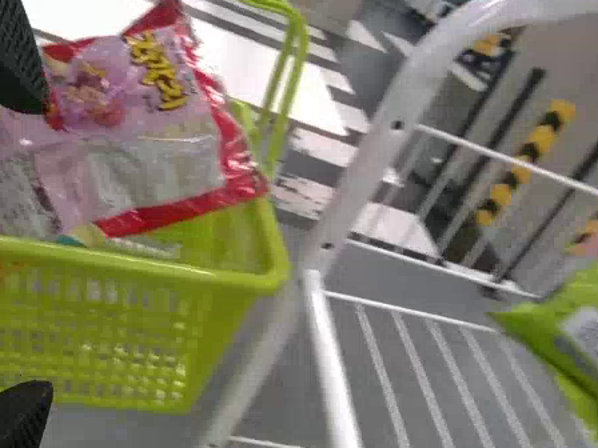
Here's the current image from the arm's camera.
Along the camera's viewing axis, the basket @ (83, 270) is 11.9 in out.
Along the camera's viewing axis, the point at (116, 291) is 12.7 in out.
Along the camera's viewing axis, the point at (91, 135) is 13.3 in out.
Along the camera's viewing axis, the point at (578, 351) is 11.5 in out.
